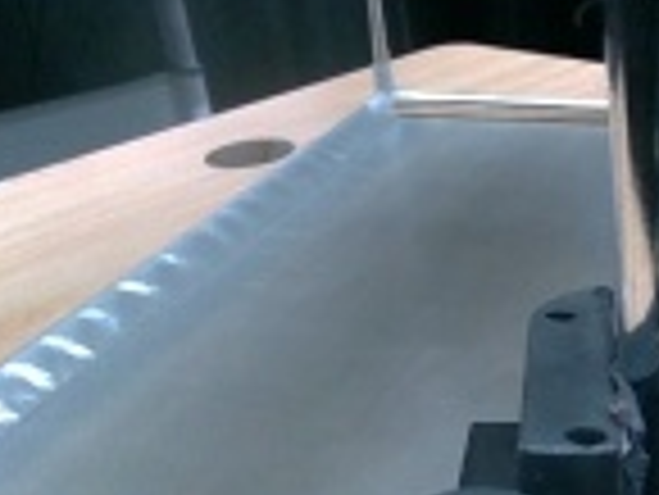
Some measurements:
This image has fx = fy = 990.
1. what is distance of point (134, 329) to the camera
16.0 inches.
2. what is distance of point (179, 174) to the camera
22.6 inches.
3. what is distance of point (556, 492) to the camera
3.0 inches.
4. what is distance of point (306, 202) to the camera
20.0 inches.
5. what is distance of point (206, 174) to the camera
22.4 inches.
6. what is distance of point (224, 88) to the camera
85.2 inches.
